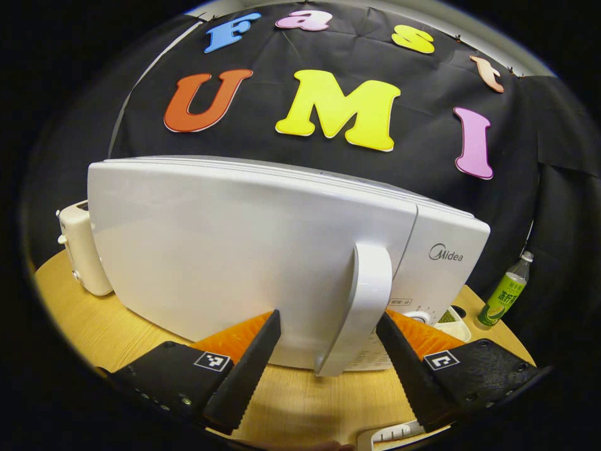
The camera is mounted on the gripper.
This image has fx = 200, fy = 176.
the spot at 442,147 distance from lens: 43.4 cm
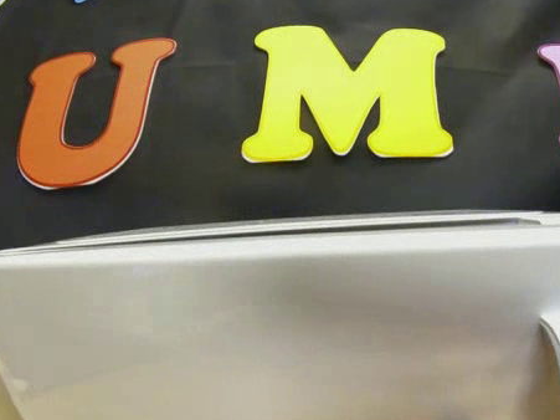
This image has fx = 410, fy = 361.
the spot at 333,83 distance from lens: 61.9 cm
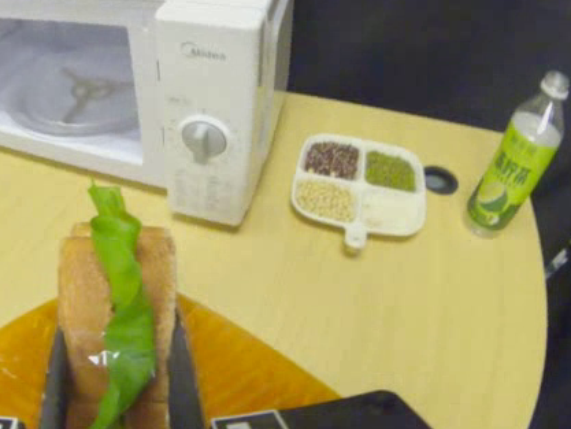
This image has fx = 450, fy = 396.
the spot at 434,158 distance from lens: 60.5 cm
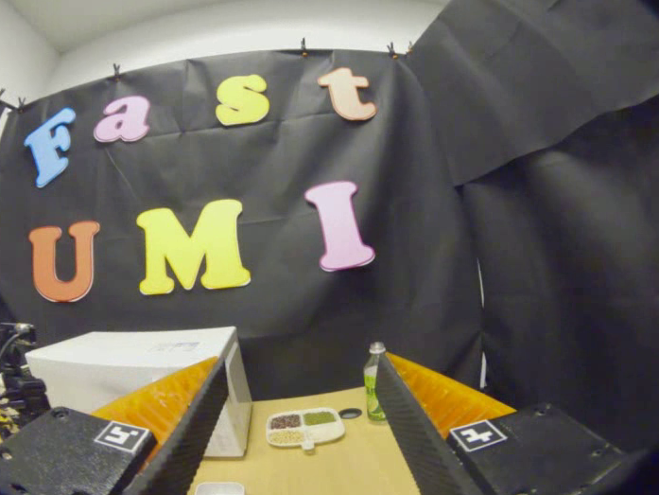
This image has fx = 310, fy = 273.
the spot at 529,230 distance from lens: 70.8 cm
